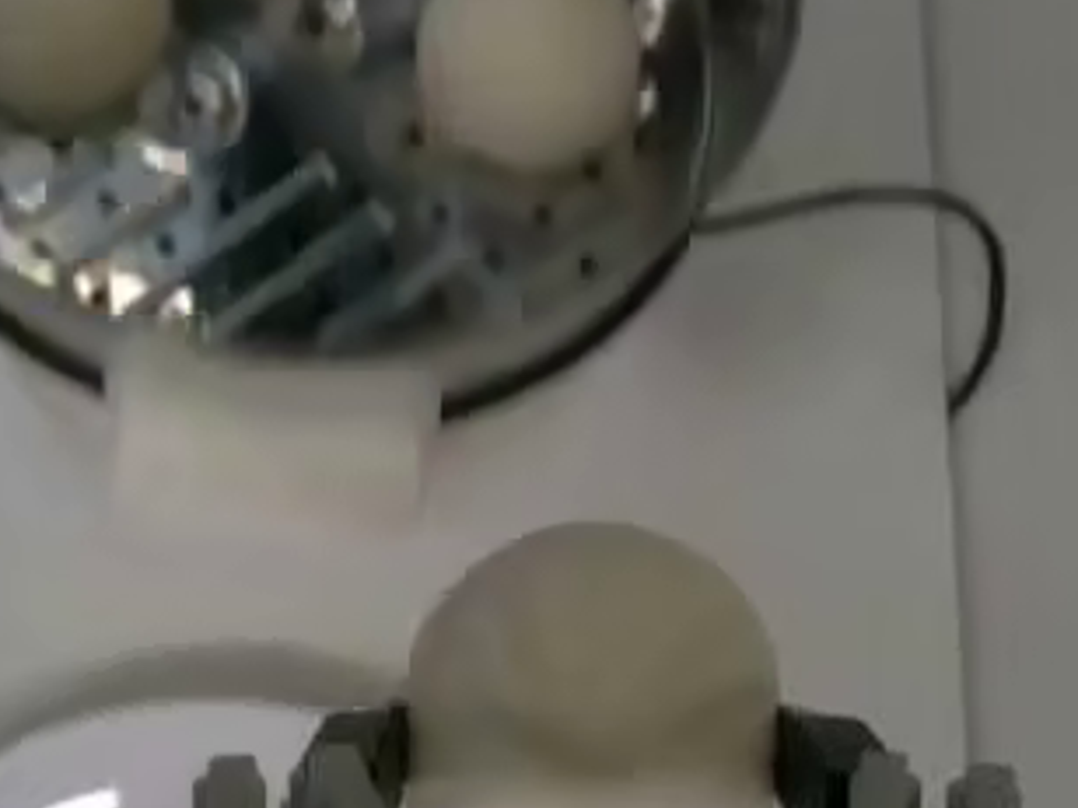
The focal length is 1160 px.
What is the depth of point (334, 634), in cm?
48.0
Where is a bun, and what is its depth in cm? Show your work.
Pixel: (593, 669)
Opposite edges: (407, 680), (778, 680)
Span in pixels = 778 - 407 = 371 px
Actual span ~ 7.4 cm
Depth = focal length * actual span / span in pixels = 1160 * 7.4 / 371 = 23.1 cm
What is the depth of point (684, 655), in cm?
23.0
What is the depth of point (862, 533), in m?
0.541
